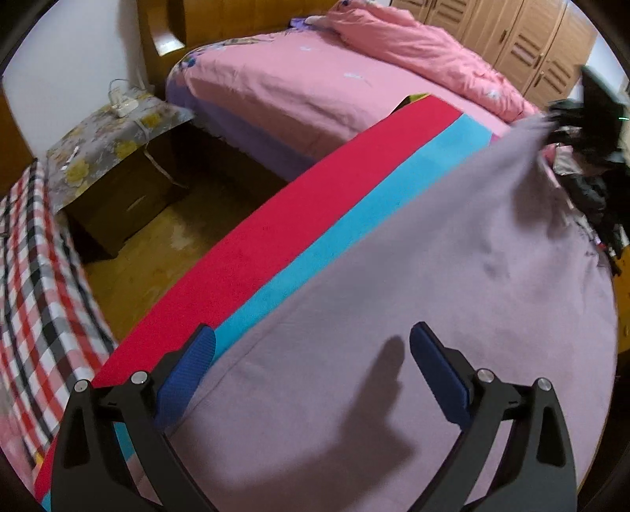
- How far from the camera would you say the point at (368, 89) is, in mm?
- 476 millimeters
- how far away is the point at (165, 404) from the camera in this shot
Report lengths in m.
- 0.059 meters
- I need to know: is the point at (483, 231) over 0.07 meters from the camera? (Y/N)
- Y
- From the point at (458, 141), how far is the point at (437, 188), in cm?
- 12.7 centimeters
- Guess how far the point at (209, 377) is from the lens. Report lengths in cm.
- 9.4 centimeters
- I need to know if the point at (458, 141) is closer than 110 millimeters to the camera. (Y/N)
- N
